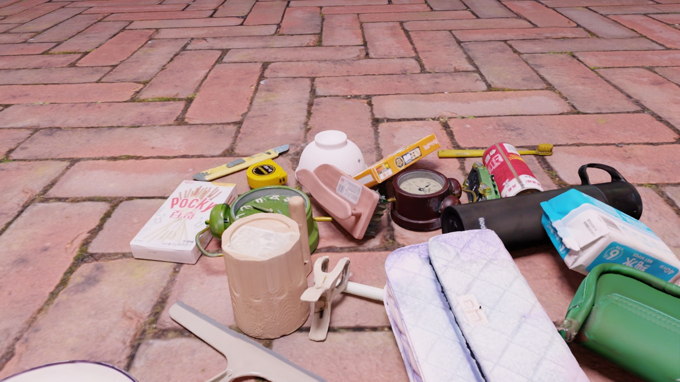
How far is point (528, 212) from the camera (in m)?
0.576
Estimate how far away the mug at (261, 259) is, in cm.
52.1
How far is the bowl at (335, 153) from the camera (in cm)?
76.6
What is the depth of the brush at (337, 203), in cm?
65.8
